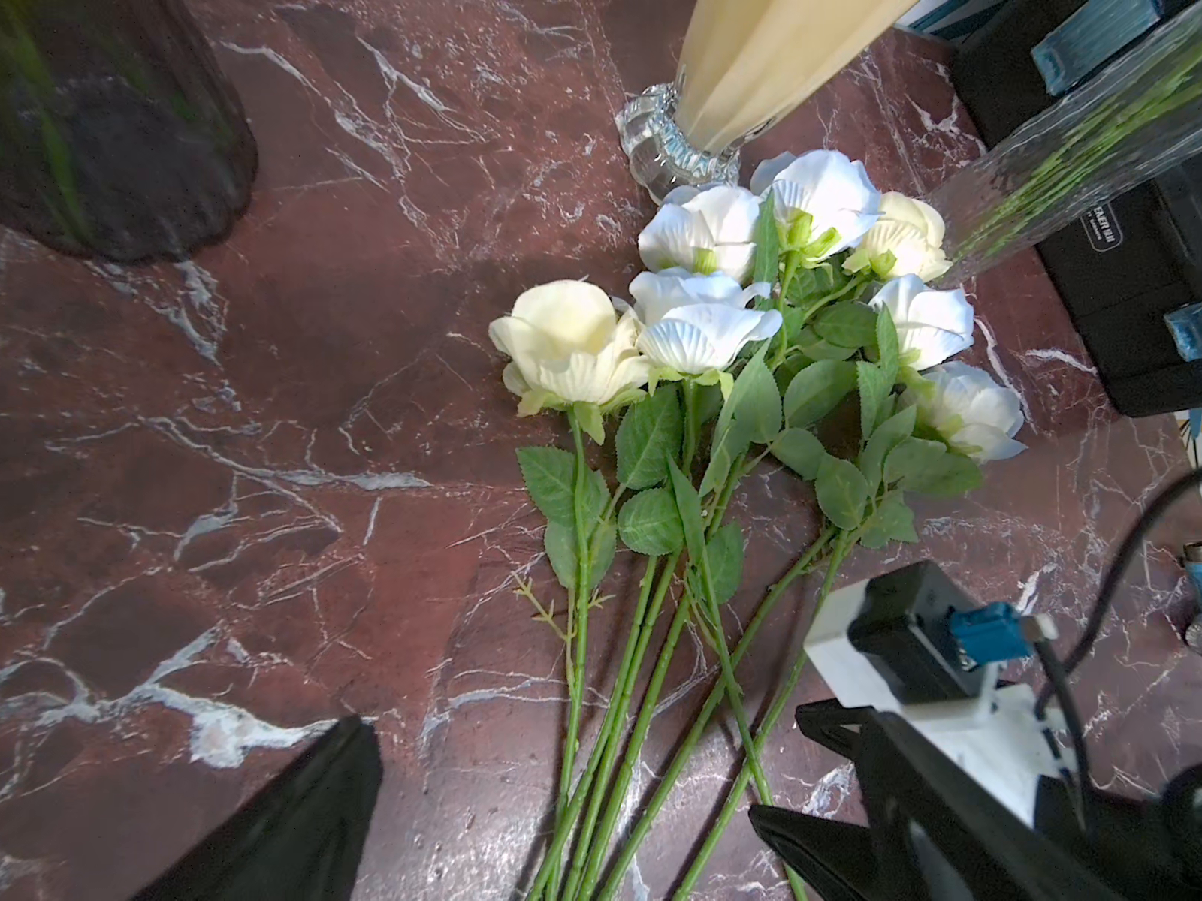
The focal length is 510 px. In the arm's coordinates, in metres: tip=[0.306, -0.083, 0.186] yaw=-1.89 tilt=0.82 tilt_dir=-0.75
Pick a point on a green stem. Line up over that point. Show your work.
Green stem: at (821, 542)
Where the gripper would land: (475, 647)
Gap right in the image: about 0.220 m
Gap up in the image: about 0.054 m
Image right, in the arm's axes = (cos(yaw), sin(yaw)) = (cos(-1.89), sin(-1.89)) = (-0.314, -0.949)
Image up, in the arm's axes = (-sin(yaw), cos(yaw)) = (0.949, -0.314)
Move = gap right * image right + gap up * image up = 0.220 * (-0.314, -0.949) + 0.054 * (0.949, -0.314) = (-0.018, -0.226) m
Target = tip + move = (0.306, -0.083) + (-0.018, -0.226) = (0.288, -0.309) m
Distance to move = sqrt((-0.018)^2 + (-0.226)^2) = 0.227 m
Already lined up (within 0.02 m)? 0.227 >= 0.02, so no
